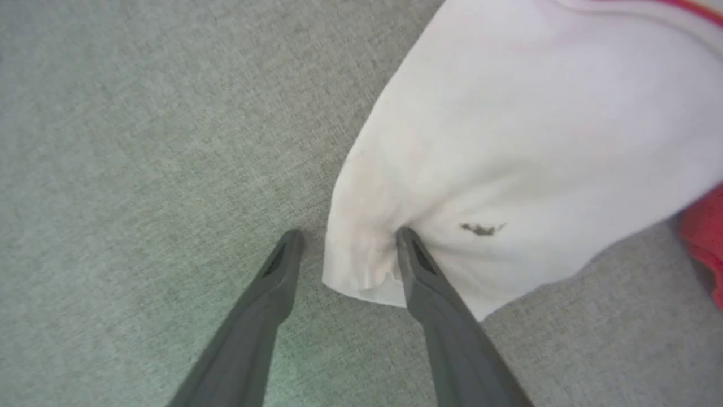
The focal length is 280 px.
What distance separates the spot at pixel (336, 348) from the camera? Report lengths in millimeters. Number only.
99
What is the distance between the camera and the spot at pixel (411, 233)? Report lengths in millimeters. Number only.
97
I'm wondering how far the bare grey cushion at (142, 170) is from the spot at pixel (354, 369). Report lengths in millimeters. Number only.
108
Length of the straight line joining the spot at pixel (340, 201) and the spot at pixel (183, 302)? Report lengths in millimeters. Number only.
70
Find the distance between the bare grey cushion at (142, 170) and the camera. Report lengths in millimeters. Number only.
104
